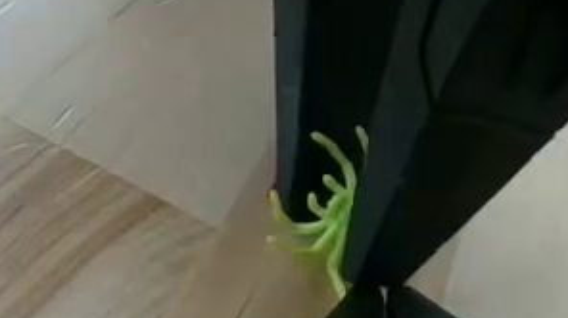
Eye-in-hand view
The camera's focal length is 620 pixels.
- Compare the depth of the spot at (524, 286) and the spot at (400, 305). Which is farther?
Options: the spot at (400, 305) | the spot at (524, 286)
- the spot at (524, 286)
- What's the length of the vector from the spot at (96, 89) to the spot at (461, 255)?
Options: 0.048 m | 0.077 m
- 0.077 m
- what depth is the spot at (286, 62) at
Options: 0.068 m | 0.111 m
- 0.111 m
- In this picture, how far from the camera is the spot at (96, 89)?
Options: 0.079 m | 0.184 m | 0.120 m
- 0.120 m
